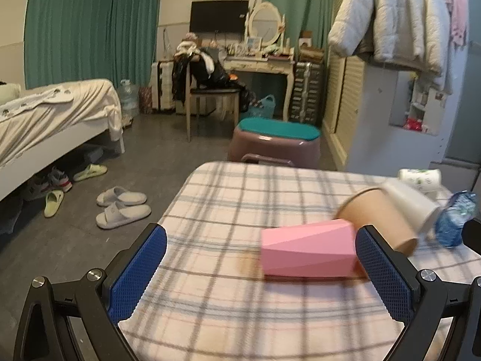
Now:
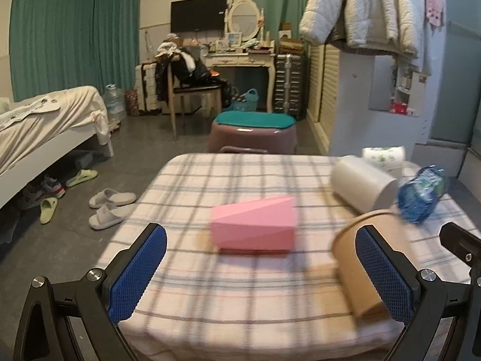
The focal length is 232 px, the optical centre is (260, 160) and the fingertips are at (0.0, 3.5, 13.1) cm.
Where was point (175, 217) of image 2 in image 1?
[210, 236]
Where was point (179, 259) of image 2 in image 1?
[221, 286]
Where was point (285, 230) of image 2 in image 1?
[344, 258]
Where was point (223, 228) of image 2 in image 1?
[272, 253]
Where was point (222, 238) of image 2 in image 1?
[271, 264]
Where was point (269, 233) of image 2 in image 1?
[327, 261]
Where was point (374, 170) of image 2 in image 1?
[418, 195]
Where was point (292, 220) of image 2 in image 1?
[350, 248]
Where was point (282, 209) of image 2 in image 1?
[339, 235]
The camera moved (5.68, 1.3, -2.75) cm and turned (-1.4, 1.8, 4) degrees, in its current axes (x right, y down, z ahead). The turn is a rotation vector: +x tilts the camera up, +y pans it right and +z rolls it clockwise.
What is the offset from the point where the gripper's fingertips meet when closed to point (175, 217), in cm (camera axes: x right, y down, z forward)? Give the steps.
Same point in image 1: (210, 236)
Lens distortion: too large to triangulate
Depth by eye ≈ 31.7 cm
Right of the camera ≈ -12.4 cm
Down from the camera ≈ 8.4 cm
From the fingertips = (right, down, depth) - fingertips = (-12.4, 8.4, 31.7) - (0.0, 3.5, 13.1) = (-12.4, 4.9, 18.6) cm
Would closing now pinch that exact spot? no
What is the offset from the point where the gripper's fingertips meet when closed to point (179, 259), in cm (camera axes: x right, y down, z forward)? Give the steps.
Same point in image 1: (221, 286)
Lens distortion: too large to triangulate
Depth by eye ≈ 25.0 cm
Right of the camera ≈ -9.7 cm
Down from the camera ≈ 11.9 cm
From the fingertips = (right, down, depth) - fingertips = (-9.7, 11.9, 25.0) - (0.0, 3.5, 13.1) = (-9.7, 8.4, 11.9) cm
Would closing now pinch that exact spot? no
